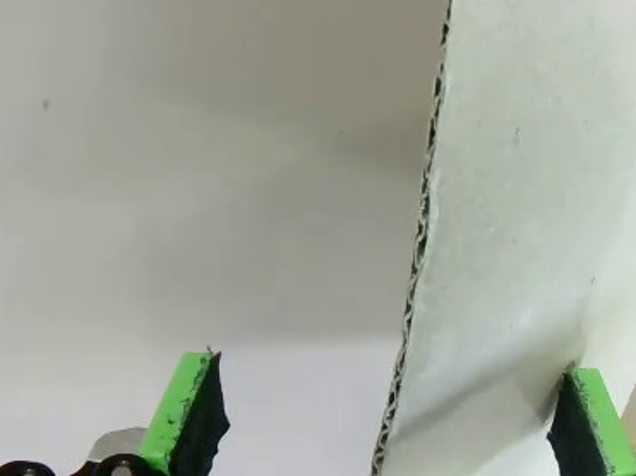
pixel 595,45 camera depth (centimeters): 10
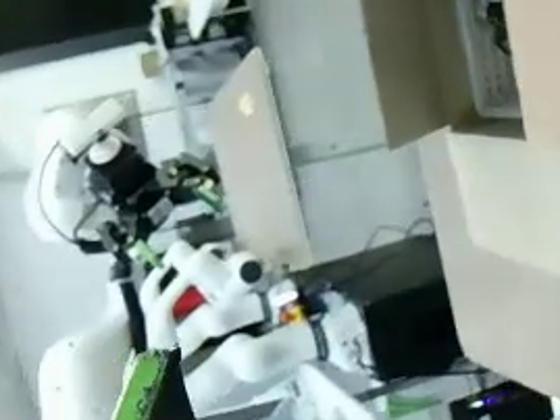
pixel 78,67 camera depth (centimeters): 522
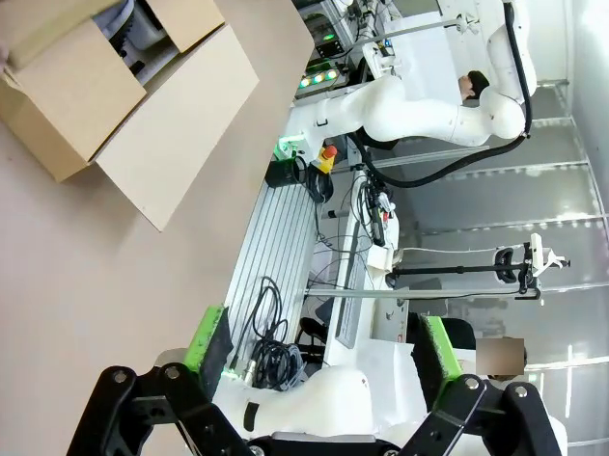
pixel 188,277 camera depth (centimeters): 55
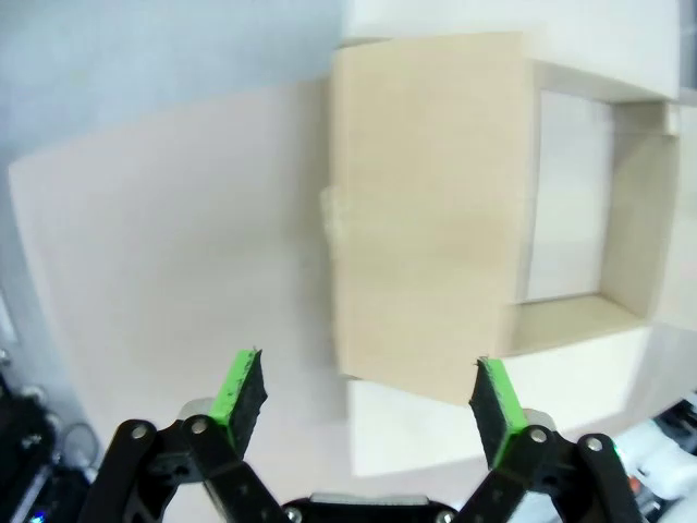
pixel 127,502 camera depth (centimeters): 7
